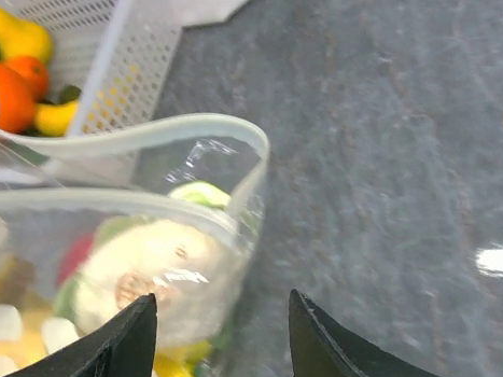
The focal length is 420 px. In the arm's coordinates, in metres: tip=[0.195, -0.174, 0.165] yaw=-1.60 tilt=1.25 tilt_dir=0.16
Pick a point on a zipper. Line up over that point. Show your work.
Zipper: pixel (145, 131)
Going straight down, the gripper lands at: (340, 344)
Error right in the picture ≈ -0.059 m
Error up in the picture ≈ 0.102 m
Picture right, in the arm's axes = (cos(yaw), sin(yaw)) = (cos(-1.60), sin(-1.60)) = (-0.029, -1.000)
Picture up, in the arm's axes = (-sin(yaw), cos(yaw)) = (1.000, -0.029)
Move = error right × picture right + error up × picture up = -0.059 × (-0.029, -1.000) + 0.102 × (1.000, -0.029) = (0.104, 0.056) m
Target = tip + move = (0.195, -0.174) + (0.104, 0.056) = (0.299, -0.118) m
Distance to move = √(0.104² + 0.056²) = 0.118 m
Already lined up (within 0.02 m)? 0.118 ≥ 0.02, so no
